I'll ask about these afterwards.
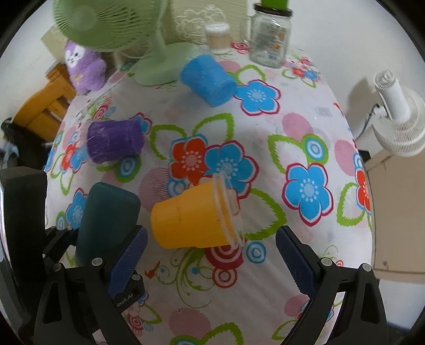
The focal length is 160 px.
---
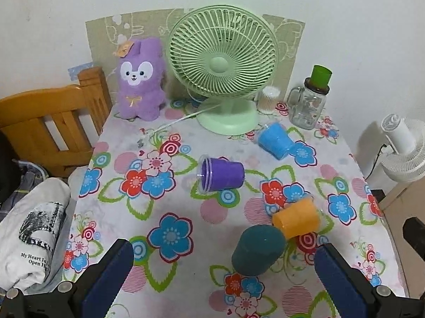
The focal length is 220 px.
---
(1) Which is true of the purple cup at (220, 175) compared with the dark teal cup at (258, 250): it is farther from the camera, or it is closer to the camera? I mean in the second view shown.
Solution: farther
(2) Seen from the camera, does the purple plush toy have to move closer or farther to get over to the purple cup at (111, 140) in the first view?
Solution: closer
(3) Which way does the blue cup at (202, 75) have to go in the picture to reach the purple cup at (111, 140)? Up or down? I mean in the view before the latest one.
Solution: down
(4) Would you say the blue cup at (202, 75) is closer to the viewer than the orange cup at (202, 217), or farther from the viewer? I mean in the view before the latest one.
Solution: farther
